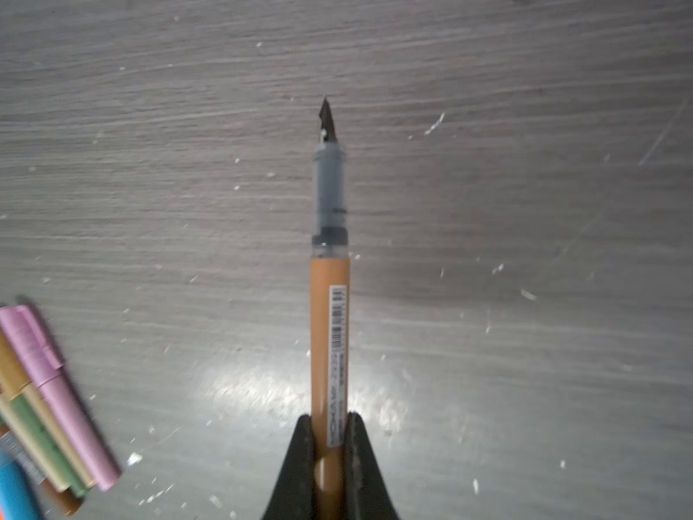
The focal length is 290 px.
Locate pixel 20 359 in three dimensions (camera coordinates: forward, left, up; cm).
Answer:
(18.9, 22.8, -6.5)

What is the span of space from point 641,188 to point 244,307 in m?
0.199

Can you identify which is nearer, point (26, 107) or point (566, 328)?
point (566, 328)

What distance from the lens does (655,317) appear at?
0.453 feet

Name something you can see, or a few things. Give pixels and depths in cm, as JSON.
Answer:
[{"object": "lilac pen", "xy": [56, 395], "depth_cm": 18.6}, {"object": "tan pen", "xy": [329, 315], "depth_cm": 8.1}]

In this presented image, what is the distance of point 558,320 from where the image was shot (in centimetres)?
14.4

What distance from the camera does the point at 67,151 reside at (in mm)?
179

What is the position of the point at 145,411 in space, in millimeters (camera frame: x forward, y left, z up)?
(186, 135, -95)

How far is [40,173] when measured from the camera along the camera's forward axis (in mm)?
184

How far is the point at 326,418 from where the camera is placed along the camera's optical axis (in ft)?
0.254

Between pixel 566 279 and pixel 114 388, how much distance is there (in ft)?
0.901

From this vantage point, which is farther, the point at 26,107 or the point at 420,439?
the point at 26,107

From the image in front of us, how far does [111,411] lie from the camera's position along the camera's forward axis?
0.191m

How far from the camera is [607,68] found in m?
0.133

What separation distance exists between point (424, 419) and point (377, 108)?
15.3cm

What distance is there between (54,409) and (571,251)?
324mm

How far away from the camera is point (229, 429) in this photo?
0.177m

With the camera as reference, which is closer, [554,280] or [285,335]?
[554,280]
